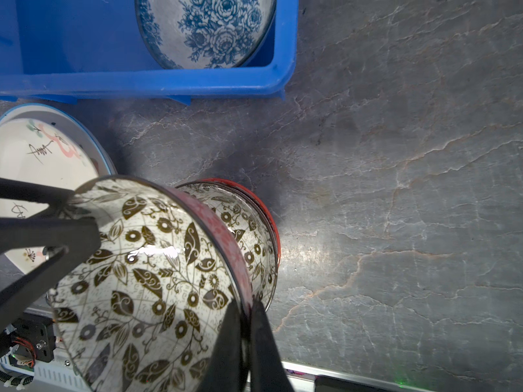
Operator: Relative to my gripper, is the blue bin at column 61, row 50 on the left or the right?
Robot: Left
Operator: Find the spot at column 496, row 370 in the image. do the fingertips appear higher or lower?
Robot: Higher
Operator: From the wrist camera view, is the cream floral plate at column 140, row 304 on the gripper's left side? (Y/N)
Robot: Y
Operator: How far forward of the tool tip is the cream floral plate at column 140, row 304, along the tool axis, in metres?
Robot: 0.040 metres
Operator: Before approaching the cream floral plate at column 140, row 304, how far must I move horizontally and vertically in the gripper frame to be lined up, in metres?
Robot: Left 0.068 metres, down 0.045 metres
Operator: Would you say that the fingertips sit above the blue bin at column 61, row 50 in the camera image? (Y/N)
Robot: N
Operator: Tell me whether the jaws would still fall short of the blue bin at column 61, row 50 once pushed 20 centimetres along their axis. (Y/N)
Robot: Y
